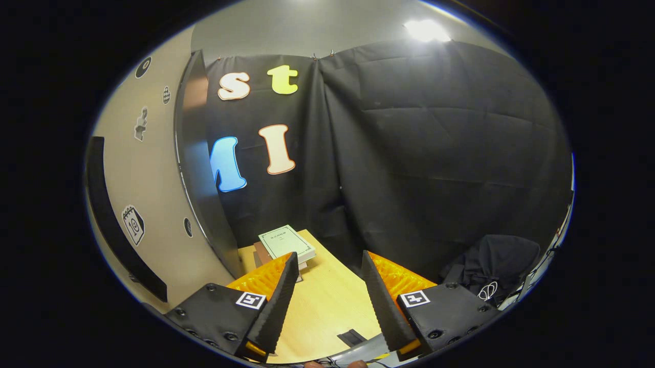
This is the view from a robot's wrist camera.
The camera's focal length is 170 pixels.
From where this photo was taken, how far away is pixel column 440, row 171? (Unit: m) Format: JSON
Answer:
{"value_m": 0.56}
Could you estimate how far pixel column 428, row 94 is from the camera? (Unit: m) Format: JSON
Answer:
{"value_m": 0.50}
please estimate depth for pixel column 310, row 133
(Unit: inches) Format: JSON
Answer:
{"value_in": 35}
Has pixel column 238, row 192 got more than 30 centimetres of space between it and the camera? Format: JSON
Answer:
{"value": true}
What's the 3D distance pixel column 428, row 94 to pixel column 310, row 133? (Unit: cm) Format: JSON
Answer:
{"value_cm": 66}
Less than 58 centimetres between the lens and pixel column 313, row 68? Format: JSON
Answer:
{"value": false}
